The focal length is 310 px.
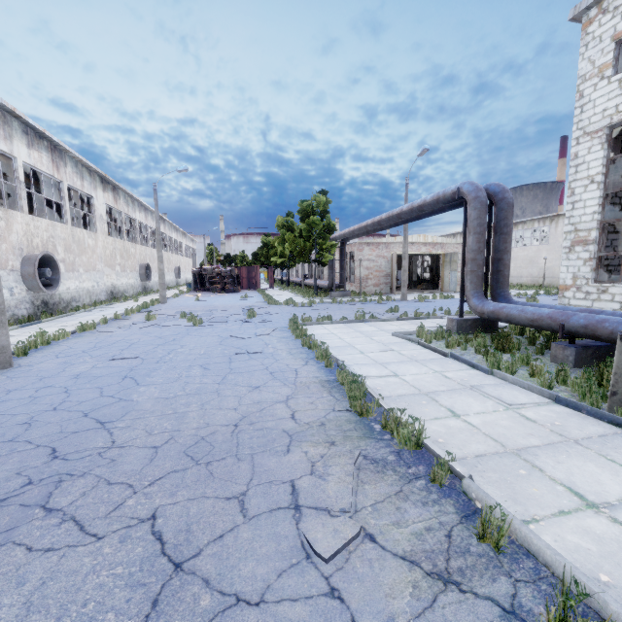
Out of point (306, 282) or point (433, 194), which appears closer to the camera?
point (433, 194)

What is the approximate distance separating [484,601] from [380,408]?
3.13 meters

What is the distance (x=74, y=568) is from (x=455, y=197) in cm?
1268

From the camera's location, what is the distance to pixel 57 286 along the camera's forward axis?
1684cm

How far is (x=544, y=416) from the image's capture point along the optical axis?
4957mm

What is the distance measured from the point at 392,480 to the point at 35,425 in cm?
544

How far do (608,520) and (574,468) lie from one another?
2.70 feet

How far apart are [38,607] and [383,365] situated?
21.9 ft

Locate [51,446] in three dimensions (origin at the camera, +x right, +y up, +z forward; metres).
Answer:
(-3.58, -1.87, 4.28)

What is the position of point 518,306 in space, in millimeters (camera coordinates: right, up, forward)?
(5885, 124, 8820)

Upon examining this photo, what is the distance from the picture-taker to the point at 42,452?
13.6ft

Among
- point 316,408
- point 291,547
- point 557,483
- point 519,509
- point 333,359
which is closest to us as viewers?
point 291,547

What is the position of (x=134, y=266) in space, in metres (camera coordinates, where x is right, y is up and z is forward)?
(-17.72, 4.44, 31.25)

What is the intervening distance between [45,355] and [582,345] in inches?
566

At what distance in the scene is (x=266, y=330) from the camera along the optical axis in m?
12.3

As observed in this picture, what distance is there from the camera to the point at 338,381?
619 centimetres

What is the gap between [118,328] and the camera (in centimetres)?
1359

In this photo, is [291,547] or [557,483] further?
[557,483]

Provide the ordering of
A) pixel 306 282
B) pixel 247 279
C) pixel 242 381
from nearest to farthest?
1. pixel 242 381
2. pixel 306 282
3. pixel 247 279

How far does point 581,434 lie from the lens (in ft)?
14.4

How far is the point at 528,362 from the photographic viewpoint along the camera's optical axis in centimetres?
747

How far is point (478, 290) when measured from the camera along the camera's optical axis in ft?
34.0
